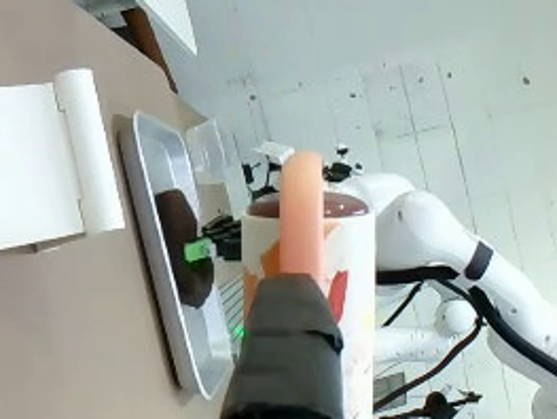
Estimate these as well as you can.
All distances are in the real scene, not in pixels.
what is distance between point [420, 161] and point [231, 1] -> The distance separating point [420, 161] and point [231, 1] is roughly 1.31m.
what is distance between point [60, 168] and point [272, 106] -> The distance separating point [60, 168] and point [272, 106] is roughly 3.56m.
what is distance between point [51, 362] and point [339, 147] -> The distance separating point [51, 362] and point [339, 147] is roughly 3.47m.
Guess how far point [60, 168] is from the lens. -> From the viewpoint of this photo, point [60, 168] is 0.47m away.
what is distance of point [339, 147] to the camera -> From the lens, point [339, 147] is about 3.95m away.
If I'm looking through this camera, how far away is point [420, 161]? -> Point [420, 161] lies at roughly 3.89m from the camera.
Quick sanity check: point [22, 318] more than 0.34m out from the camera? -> Yep.
